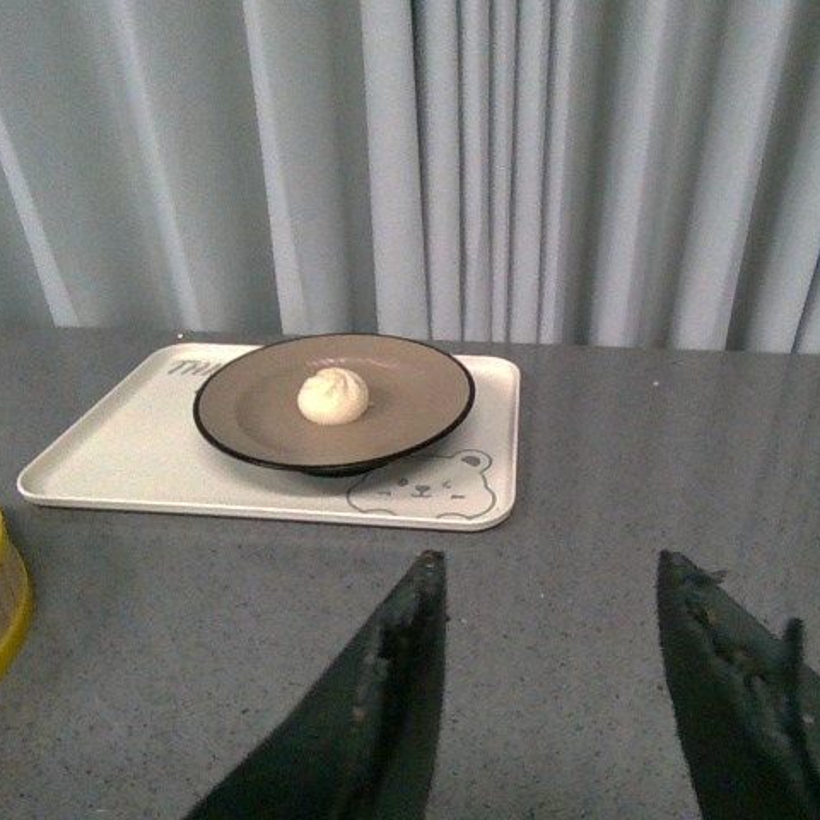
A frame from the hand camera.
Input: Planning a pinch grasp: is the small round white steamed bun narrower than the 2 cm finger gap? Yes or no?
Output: No
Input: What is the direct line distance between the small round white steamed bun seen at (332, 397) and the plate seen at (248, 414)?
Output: 7 cm
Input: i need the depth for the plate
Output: 55 cm
